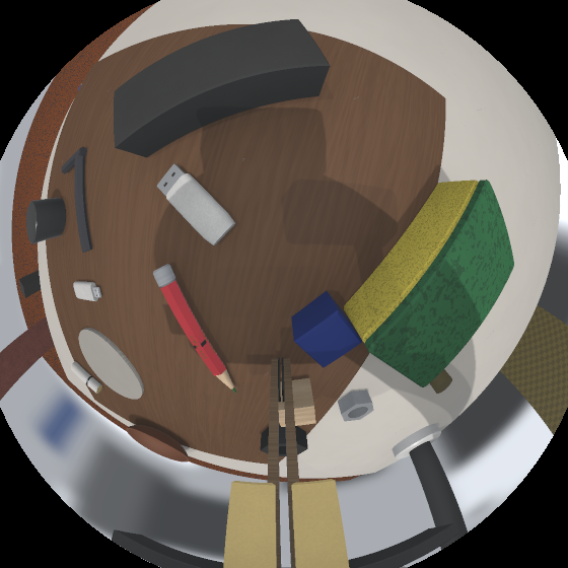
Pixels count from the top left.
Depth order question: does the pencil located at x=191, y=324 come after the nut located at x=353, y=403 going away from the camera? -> no
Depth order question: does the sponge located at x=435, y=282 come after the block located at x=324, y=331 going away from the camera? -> no
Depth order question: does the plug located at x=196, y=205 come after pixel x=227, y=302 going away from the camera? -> no
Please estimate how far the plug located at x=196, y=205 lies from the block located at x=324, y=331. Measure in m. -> 0.079 meters
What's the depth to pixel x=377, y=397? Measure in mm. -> 134 millimeters
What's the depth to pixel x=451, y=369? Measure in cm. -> 13.3 centimeters
